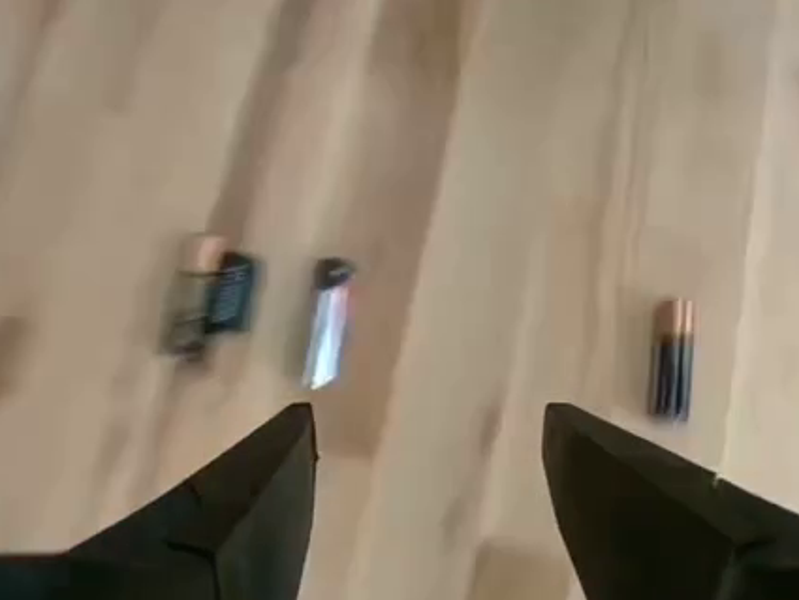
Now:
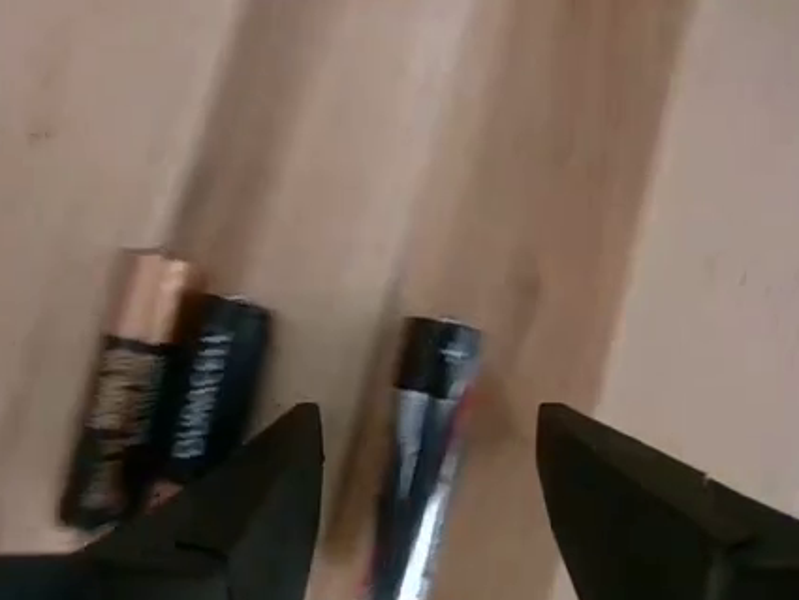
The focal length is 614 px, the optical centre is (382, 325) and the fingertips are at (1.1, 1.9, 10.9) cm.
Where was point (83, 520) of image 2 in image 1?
[179, 350]
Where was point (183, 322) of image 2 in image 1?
[222, 261]
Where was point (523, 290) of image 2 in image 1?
[376, 248]
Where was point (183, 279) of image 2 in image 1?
[221, 243]
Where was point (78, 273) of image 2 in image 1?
[167, 245]
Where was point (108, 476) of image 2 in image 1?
[188, 331]
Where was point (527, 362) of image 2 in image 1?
[376, 283]
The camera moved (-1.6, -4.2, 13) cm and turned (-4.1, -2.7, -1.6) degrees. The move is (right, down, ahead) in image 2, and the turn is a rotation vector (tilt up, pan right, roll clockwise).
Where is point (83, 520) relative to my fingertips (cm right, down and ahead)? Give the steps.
Same point in image 1: (179, 350)
Lens distortion: small
Without the rotation = (179, 350) rotated by (4.1, 2.7, 1.6) degrees = (211, 301)
Shift in y = 301 - 520 = -219 px
Pixels from centre = 301 - 325 = -24 px
Depth = (focal length * move down - pixels from centre * move ahead) / shift = (614 * (-4.2) - (-24) * 13) / (-219) = (-2578.8 - (-312)) / (-219) = -2266.8 / (-219) = 10.4 cm
Right of the camera = (x - centre x) * depth / focal length = (83 - 382) * 10.4 / 614 = -5.1 cm
Down from the camera = (y - centre y) * depth / focal length = (520 - 325) * 10.4 / 614 = 3.3 cm
From the fingertips = (right, down, depth) - fingertips = (-5.1, 3.3, 10.4) - (1.1, 1.9, 10.9) = (-6.2, 1.4, -0.5) cm
Is that point where the fingertips would close? no
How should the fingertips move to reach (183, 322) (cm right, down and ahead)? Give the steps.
Same point in image 1: (222, 261)
Lens distortion: small
Without the rotation = (222, 261) rotated by (4.1, 2.7, 1.6) degrees = (254, 213)
Shift in y = 213 - 322 = -109 px
Pixels from centre = 213 - 325 = -112 px
Depth = (focal length * move down - pixels from centre * move ahead) / shift = (614 * (-4.2) - (-112) * 13) / (-109) = (-2578.8 - (-1456)) / (-109) = -1122.8 / (-109) = 10.3 cm
Right of the camera = (x - centre x) * depth / focal length = (183 - 382) * 10.3 / 614 = -3.3 cm
Down from the camera = (y - centre y) * depth / focal length = (322 - 325) * 10.3 / 614 = -0.1 cm
From the fingertips = (right, down, depth) - fingertips = (-3.3, -0.1, 10.3) - (1.1, 1.9, 10.9) = (-4.4, -2.0, -0.6) cm
Is that point where the fingertips would close? no
